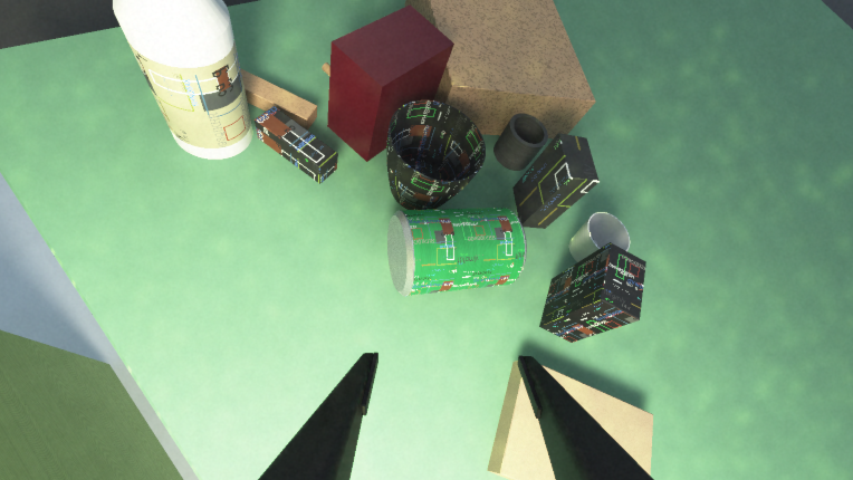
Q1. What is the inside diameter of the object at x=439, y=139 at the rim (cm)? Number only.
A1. 8.7

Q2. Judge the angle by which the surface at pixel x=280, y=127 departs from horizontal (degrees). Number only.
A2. 0

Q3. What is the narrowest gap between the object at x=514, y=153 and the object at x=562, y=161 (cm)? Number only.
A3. 2.6

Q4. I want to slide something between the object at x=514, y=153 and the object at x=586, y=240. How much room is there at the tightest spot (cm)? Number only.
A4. 9.5

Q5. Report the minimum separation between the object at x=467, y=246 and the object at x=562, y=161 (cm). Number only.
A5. 4.7

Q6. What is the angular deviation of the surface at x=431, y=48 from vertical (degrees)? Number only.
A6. 89

